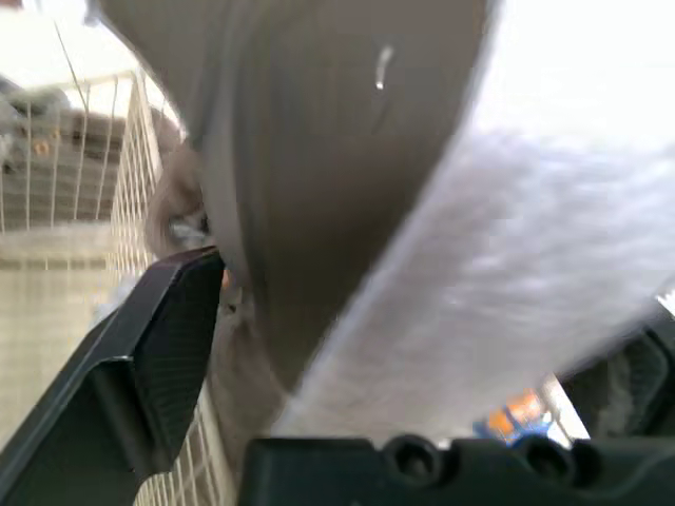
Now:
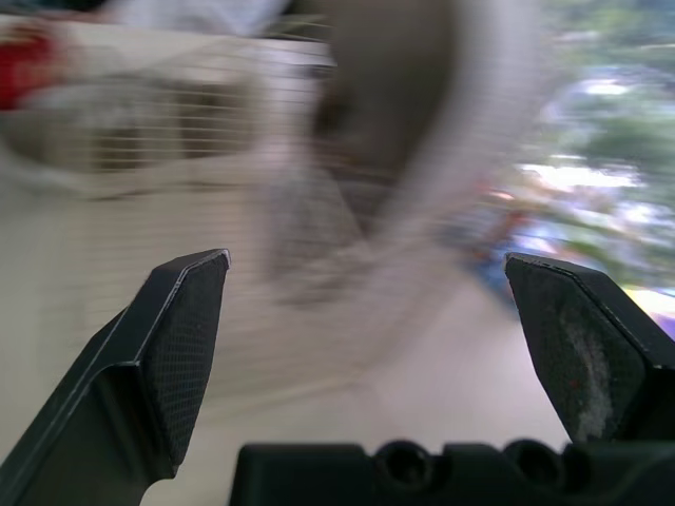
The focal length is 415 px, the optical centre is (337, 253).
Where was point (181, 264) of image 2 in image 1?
on the gripper
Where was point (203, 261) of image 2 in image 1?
on the gripper
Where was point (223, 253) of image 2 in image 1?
on the gripper
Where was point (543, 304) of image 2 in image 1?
on the gripper
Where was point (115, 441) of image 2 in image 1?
on the gripper
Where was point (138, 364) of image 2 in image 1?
on the gripper
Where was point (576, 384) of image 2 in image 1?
on the gripper
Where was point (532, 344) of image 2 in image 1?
on the gripper
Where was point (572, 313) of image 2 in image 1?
on the gripper
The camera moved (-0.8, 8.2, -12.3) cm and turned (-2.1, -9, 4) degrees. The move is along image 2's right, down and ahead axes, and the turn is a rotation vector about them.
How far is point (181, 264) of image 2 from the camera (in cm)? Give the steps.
In image 1: it moves with the camera, so can't triangulate
Estimated depth ≈ 8.1 cm
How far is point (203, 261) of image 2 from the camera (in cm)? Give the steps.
In image 1: it moves with the camera, so can't triangulate
Estimated depth ≈ 8.5 cm
